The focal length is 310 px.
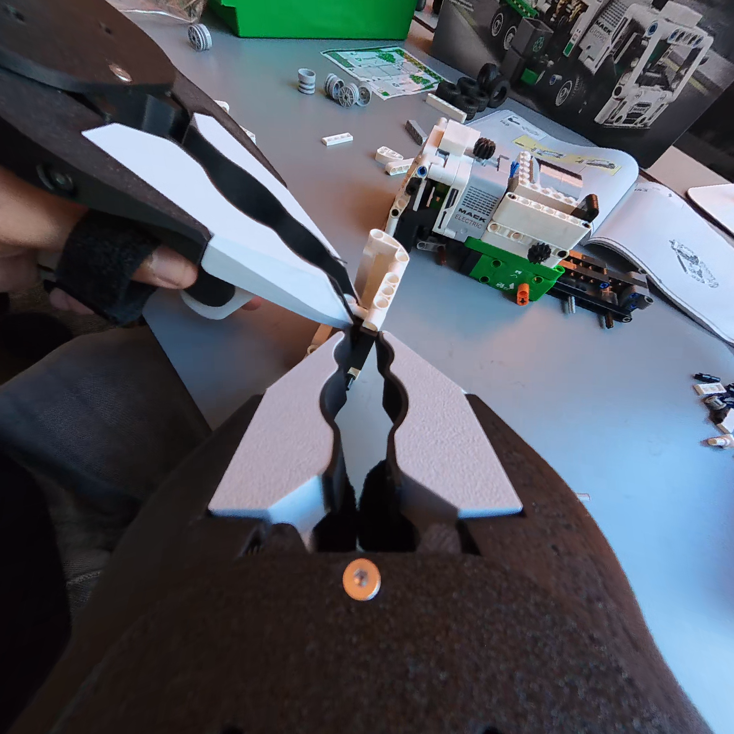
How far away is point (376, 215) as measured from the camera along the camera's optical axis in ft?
0.831

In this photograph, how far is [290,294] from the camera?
0.393 feet

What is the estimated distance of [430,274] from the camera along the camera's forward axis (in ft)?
0.763

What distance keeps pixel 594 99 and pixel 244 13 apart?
0.437 metres

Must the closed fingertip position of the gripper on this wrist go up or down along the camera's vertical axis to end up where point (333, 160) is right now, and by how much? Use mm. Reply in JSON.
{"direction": "up", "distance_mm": 171}

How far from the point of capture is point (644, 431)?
0.201 meters

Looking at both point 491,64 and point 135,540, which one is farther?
point 491,64

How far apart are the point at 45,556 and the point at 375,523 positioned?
0.188 m

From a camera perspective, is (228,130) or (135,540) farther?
(228,130)

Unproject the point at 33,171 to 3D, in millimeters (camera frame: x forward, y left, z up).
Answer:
(82, 88, 52)

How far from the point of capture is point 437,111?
0.371m

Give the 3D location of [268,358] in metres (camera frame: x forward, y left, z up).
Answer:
(0.172, 0.055, 0.005)

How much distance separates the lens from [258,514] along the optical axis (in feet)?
0.207

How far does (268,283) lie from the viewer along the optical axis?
0.115 metres

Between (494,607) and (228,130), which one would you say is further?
(228,130)

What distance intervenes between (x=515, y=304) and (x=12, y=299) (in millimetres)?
1273

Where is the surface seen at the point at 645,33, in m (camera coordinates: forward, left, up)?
(0.346, -0.313, 0.374)

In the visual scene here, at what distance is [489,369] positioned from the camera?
0.200 metres

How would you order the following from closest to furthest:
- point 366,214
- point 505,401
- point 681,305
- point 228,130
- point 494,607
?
1. point 494,607
2. point 228,130
3. point 505,401
4. point 366,214
5. point 681,305

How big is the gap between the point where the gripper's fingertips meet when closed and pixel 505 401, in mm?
101

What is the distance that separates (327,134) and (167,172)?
0.257 meters

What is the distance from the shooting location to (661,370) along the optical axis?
23.3 centimetres

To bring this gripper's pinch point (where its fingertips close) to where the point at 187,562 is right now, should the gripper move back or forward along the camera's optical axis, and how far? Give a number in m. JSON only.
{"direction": "back", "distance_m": 0.097}

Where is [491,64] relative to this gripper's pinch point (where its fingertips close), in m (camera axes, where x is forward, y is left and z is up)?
(0.253, -0.164, 0.384)

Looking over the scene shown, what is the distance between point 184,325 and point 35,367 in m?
0.232

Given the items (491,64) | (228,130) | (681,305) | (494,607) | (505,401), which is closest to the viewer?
(494,607)
